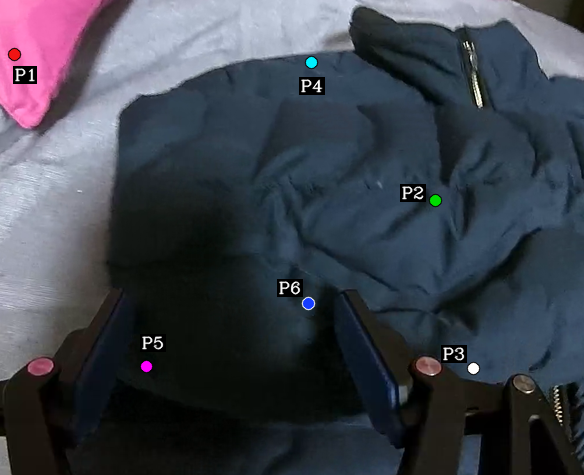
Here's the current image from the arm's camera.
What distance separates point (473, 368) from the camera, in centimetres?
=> 11.3 centimeters
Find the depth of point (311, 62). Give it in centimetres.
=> 24.2 centimeters
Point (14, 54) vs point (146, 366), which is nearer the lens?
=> Point (146, 366)
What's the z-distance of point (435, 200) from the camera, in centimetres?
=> 13.9 centimeters
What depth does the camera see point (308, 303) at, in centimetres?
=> 13.0 centimeters
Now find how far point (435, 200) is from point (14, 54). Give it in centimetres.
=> 29.1 centimeters
